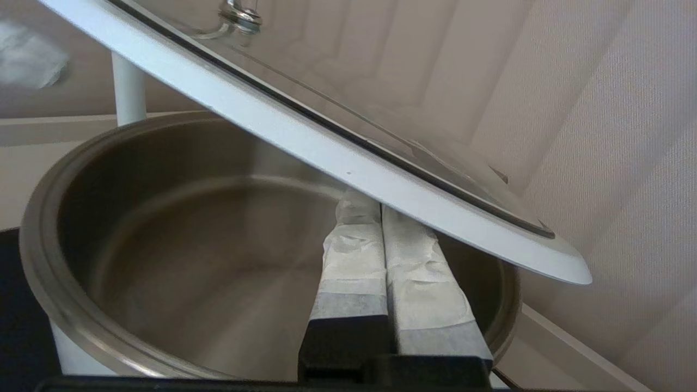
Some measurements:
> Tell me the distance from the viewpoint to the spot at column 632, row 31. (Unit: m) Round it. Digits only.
0.29
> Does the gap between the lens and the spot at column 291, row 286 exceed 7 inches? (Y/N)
Y
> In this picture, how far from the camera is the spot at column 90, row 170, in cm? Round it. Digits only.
24
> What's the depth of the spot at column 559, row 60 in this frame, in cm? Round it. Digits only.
33
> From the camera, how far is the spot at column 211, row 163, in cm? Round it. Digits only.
36
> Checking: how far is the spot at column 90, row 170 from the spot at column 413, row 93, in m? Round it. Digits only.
0.34
